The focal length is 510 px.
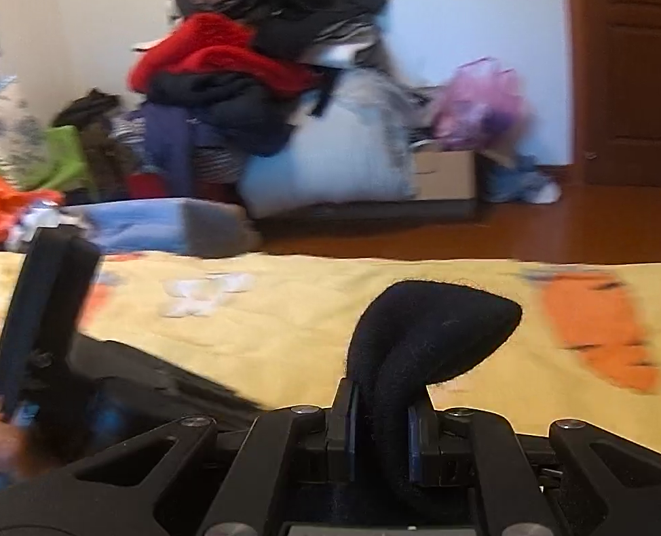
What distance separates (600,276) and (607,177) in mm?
1833

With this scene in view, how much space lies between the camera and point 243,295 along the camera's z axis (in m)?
0.545

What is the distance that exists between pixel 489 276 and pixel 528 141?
180.0 cm

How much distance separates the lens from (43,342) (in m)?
0.199

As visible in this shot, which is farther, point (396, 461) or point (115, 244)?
point (115, 244)

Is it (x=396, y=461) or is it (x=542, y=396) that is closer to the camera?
(x=396, y=461)

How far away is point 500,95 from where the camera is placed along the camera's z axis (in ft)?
5.743

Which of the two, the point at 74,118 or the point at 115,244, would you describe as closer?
the point at 115,244

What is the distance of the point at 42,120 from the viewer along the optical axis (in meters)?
2.461

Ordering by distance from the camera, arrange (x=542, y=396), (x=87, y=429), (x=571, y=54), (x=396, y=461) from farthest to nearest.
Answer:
(x=571, y=54)
(x=542, y=396)
(x=87, y=429)
(x=396, y=461)

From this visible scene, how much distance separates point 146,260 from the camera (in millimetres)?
675

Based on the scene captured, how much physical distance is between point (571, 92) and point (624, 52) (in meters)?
0.300

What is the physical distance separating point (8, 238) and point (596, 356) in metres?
1.042

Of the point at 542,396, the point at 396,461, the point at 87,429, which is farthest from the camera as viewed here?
the point at 542,396

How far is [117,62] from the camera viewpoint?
8.250ft

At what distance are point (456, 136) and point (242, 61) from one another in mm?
823

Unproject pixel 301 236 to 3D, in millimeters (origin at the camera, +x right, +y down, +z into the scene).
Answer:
(-109, -117, 1904)

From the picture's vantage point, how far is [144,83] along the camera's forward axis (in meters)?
1.761

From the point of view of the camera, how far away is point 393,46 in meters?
2.052

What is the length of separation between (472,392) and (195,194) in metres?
1.468

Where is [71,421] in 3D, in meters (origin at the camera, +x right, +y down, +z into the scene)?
(-0.124, 0.071, 0.209)

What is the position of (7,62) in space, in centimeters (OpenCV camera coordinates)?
(-181.8, -111.7, 220.9)

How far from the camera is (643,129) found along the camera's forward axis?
1.807 metres
